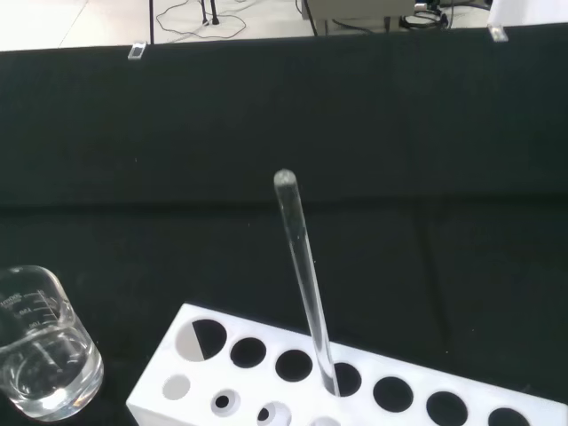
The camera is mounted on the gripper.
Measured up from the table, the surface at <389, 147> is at 0.0 centimetres.
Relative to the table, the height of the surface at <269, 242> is 0.0 centimetres.
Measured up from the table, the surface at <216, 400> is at 8.2 centimetres.
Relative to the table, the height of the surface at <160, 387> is 8.7 centimetres.
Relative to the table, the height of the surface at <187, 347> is 7.9 centimetres.
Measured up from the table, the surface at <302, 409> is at 8.8 centimetres.
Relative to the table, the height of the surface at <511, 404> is 8.9 centimetres.
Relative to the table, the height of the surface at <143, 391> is 8.7 centimetres.
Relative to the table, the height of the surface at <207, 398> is 8.7 centimetres.
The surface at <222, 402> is 8.0 centimetres above the table.
